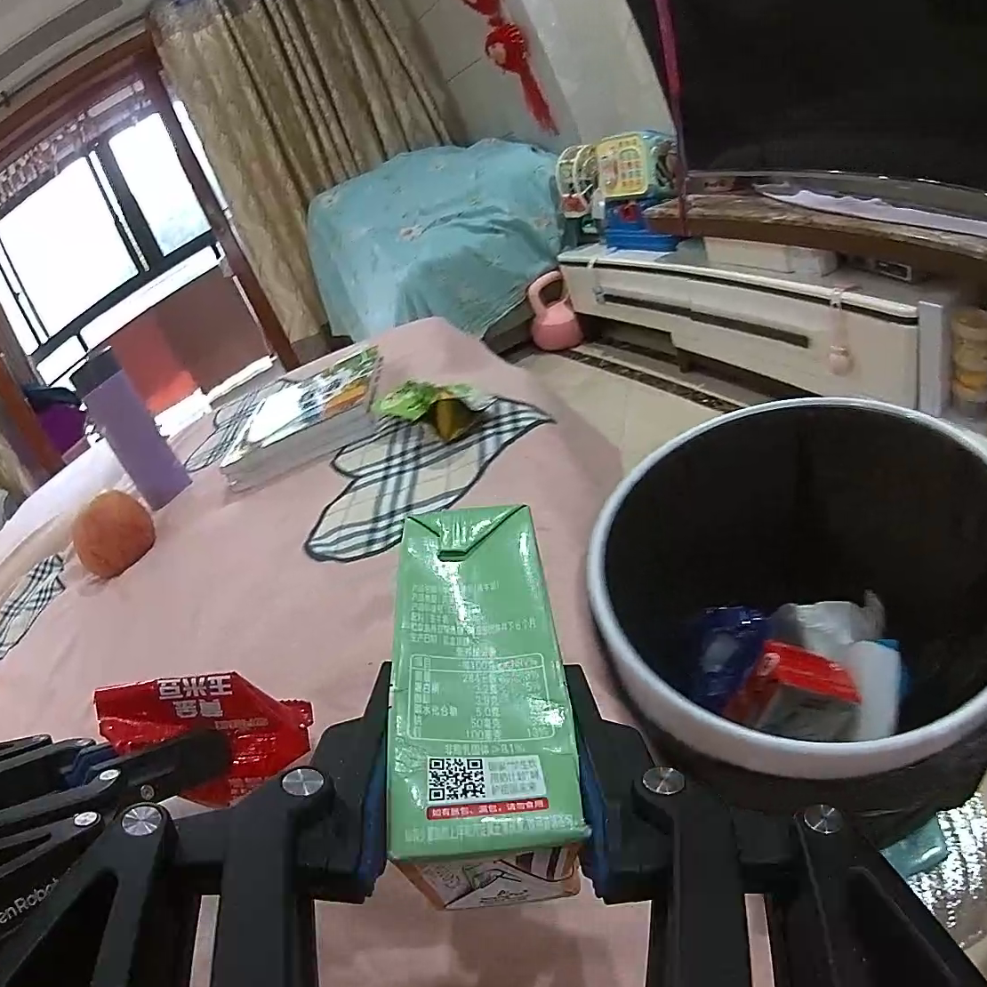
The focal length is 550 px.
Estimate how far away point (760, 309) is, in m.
0.97
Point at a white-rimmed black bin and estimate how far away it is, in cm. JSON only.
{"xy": [821, 584], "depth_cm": 28.9}
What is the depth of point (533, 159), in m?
1.49
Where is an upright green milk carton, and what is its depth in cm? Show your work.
Location: (475, 665)
Edges: (392, 693), (565, 673)
Size in pixels = √((565 - 392)² + (693 - 673)²) = 174 px
Physical size ≈ 3.2 cm
Depth = focal length × physical size / size in pixels = 550 × 3.2 / 174 = 10.1 cm
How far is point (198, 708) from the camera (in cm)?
16.6
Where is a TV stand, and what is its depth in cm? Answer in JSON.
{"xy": [775, 309], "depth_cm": 93.3}
